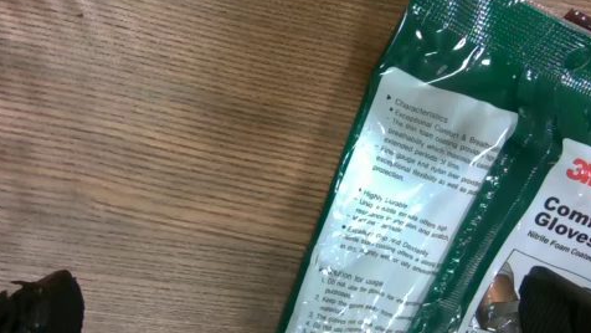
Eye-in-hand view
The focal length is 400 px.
In this image, the depth of the surface at (x=438, y=44) is roughly 142 mm.
Of the surface at (x=194, y=310) and the surface at (x=273, y=13), nearest the camera position is the surface at (x=273, y=13).
The z-distance from the camera to the surface at (x=548, y=150) is 146 mm.
